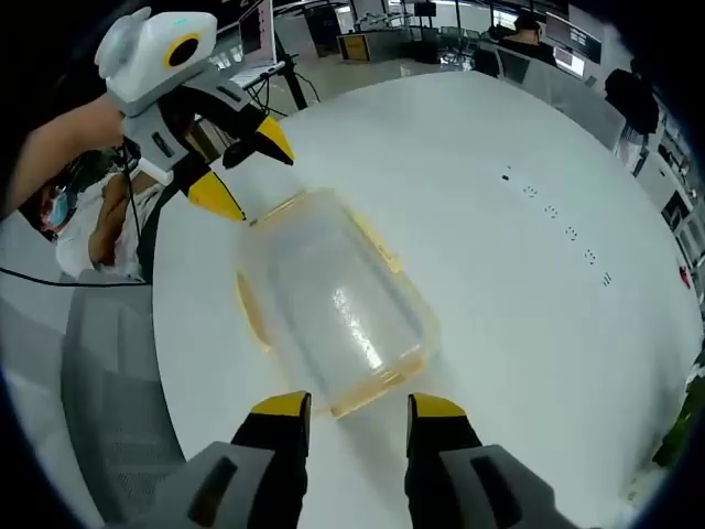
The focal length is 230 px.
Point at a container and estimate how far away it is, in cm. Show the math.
Location: (332, 305)
Opposite edges: (261, 344), (396, 258)
Apparent size = sqrt((396 - 261)^2 + (344 - 258)^2) = 160 px
Actual size ≈ 17.0 cm
Distance from the camera = focal length * actual size / apparent size = 230 * 17.0 / 160 = 24.4 cm
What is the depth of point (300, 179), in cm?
33.1
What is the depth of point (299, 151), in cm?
37.2
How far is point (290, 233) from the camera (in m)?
0.284
